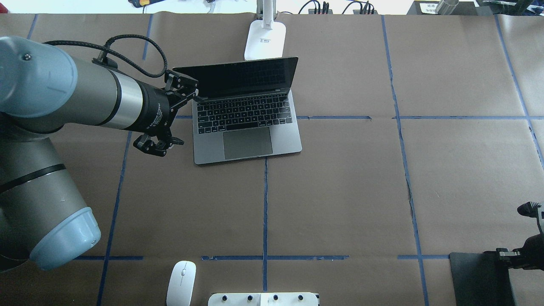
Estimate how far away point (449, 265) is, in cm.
75.8
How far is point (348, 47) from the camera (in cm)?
98.9
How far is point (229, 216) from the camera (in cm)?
79.3
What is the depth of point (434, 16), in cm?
104.1
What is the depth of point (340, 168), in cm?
84.5
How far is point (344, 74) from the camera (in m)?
0.953
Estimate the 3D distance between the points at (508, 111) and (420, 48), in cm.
32.9
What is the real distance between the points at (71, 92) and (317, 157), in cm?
64.5
